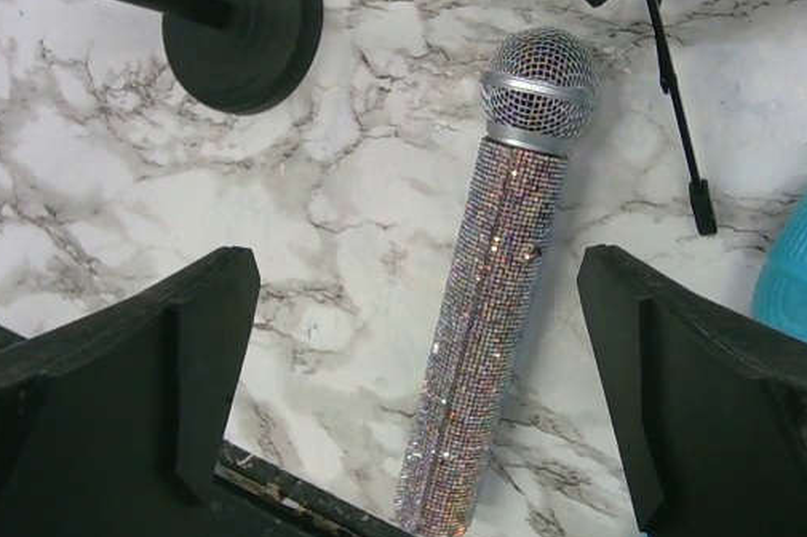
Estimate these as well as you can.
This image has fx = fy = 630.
**Question:** How close are the fingertips to the mic at (540, 80), distance-wise? Measure in cm.
**Answer:** Approx. 12.1 centimetres

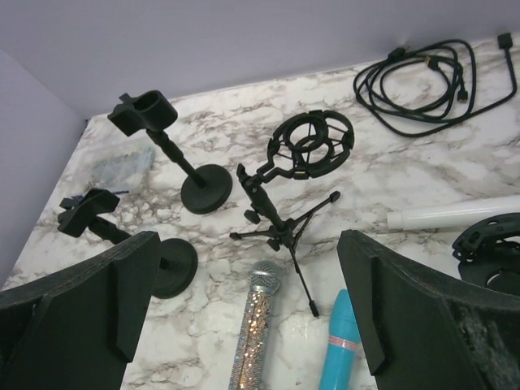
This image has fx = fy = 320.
**Question:** How close are the fingertips to the microphone at (264, 274), distance-wise? Measure in cm.
**Answer:** Approx. 31.9 centimetres

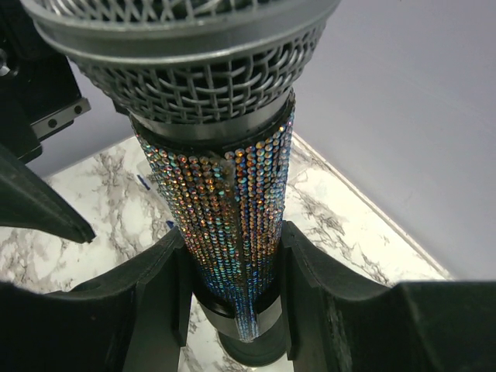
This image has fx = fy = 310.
**Question:** How close are the fingertips to the rhinestone-covered microphone at (202, 71), distance-wise? Measure in cm.
**Answer:** Approx. 10.5 centimetres

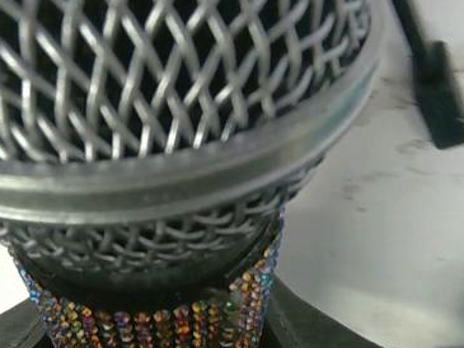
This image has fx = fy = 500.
**Question:** How close are the fingertips to the rhinestone-covered microphone at (113, 78), distance-wise? Measure in cm.
**Answer:** Approx. 10.5 centimetres

